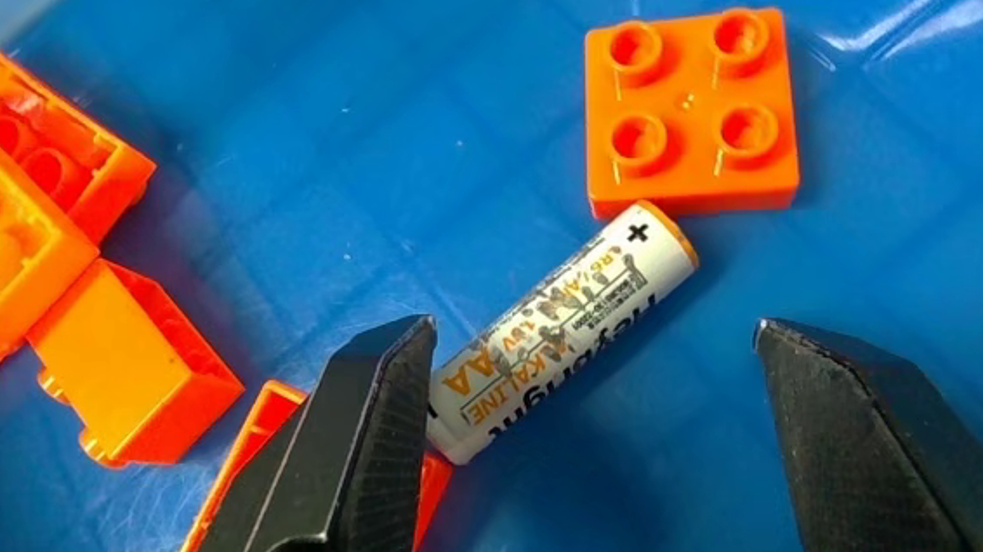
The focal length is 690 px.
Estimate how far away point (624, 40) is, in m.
0.11
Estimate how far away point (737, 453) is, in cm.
10.1
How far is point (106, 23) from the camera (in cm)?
15.8
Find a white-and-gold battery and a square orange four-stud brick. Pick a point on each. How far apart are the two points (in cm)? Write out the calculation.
White-and-gold battery: at (560, 334), depth ≈ 10.2 cm
Square orange four-stud brick: at (690, 111), depth ≈ 10.9 cm
Difference across the image ≈ 4.1 cm
Depth difference = 10.9 − 10.2 = 0.7 cm
Total distance = √(difference across the image² + depth difference²) = √(4.1² + 0.7²) = 4.2 cm
